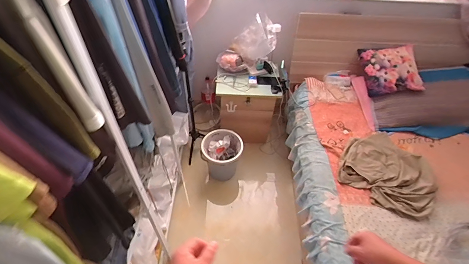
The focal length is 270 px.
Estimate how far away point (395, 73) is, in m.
1.42
